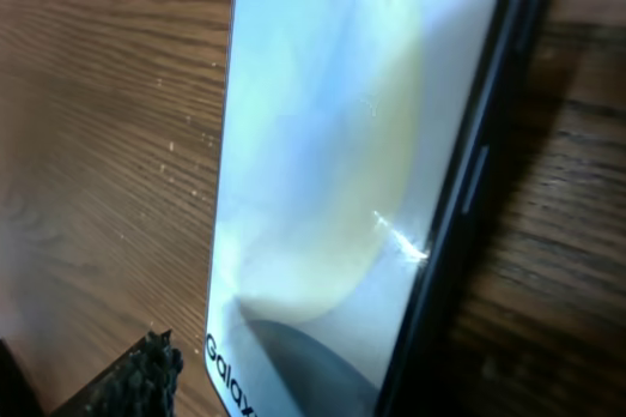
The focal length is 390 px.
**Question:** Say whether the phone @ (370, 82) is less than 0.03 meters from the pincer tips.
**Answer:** no

